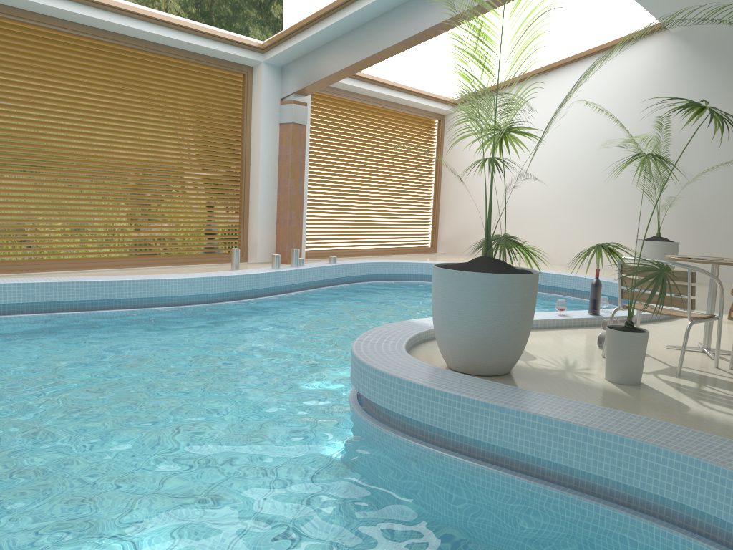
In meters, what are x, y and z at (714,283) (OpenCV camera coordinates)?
(2.64, 0.06, 4.81)

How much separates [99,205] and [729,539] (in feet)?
26.0

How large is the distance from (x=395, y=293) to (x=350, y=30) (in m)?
3.77

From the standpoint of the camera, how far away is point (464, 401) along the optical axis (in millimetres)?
3182

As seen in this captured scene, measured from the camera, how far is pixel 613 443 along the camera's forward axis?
108 inches

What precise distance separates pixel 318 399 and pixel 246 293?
13.6 ft

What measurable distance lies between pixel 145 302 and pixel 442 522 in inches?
209

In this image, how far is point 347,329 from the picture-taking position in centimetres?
643

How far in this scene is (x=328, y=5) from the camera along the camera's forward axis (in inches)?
335

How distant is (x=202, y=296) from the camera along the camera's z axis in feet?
24.6

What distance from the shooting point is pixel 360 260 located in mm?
10489

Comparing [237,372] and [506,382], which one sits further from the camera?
[237,372]

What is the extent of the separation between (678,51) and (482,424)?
1005 cm

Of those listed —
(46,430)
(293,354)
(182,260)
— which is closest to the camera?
(46,430)

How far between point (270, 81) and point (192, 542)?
331 inches

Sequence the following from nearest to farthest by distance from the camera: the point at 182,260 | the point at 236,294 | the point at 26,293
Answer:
the point at 26,293 < the point at 236,294 < the point at 182,260

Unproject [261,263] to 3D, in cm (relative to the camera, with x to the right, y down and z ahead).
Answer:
(-164, -17, 992)

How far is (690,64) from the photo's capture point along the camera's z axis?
10.7 meters

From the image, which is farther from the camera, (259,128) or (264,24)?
(264,24)

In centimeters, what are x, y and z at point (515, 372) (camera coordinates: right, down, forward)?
(94, 61, 401)

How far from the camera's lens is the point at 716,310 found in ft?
23.7

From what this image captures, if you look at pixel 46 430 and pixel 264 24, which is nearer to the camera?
pixel 46 430

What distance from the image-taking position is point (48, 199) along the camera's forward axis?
7.89m
